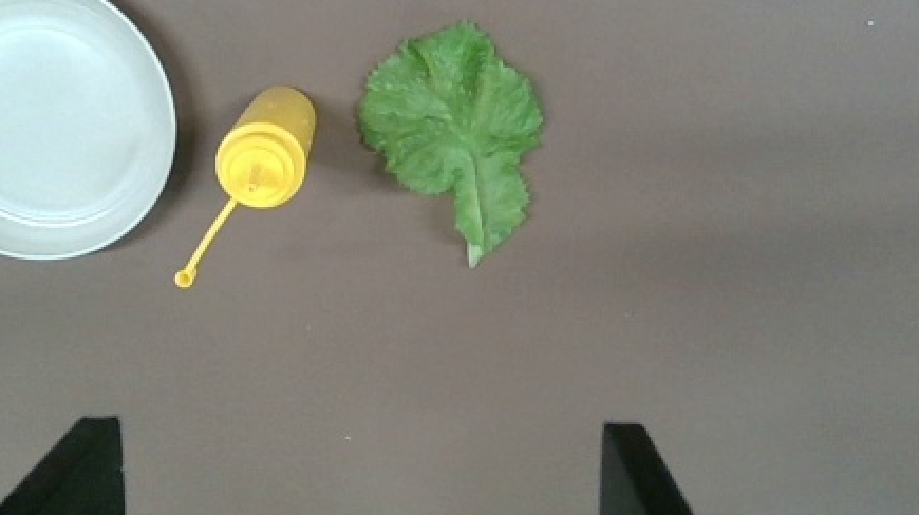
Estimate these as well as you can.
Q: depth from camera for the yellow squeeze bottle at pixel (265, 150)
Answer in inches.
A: About 16.9 in from the camera.
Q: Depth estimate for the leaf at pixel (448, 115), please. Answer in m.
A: It's about 0.546 m away.
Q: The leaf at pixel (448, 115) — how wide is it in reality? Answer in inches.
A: 5.4 in
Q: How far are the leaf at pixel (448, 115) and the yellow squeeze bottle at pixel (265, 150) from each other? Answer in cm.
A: That's roughly 15.5 cm.
